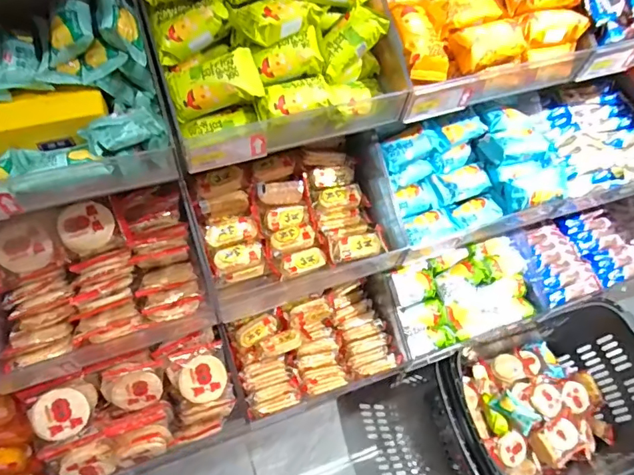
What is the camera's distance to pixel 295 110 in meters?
0.580

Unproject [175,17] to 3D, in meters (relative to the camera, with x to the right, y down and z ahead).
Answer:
(-0.184, -0.287, 0.615)

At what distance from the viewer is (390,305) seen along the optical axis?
2.839 feet

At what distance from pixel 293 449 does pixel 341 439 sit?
142mm

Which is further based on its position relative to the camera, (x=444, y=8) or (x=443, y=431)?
(x=443, y=431)

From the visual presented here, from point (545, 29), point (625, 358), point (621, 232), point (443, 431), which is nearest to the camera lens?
point (545, 29)

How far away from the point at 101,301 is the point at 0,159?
0.233m

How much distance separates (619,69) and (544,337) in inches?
31.24

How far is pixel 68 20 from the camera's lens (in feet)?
1.771

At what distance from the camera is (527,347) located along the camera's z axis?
1327 millimetres

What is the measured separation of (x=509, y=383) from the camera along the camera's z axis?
1.272 metres

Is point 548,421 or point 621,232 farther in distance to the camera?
point 548,421

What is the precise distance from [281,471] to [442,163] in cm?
101.6

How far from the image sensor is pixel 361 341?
35.26 inches

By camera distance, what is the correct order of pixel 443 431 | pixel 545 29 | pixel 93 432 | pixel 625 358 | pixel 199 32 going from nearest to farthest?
1. pixel 199 32
2. pixel 545 29
3. pixel 93 432
4. pixel 625 358
5. pixel 443 431

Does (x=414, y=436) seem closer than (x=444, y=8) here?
No

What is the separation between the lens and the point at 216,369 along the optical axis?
785 millimetres

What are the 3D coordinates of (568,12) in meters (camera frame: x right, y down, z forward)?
(0.359, -0.321, 0.673)

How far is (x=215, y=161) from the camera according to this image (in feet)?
1.946

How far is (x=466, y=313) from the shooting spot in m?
0.917

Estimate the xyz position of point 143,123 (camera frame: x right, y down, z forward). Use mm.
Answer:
(-212, -140, 578)

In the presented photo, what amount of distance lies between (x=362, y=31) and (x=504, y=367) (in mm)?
1047

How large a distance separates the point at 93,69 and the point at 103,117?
0.058 m
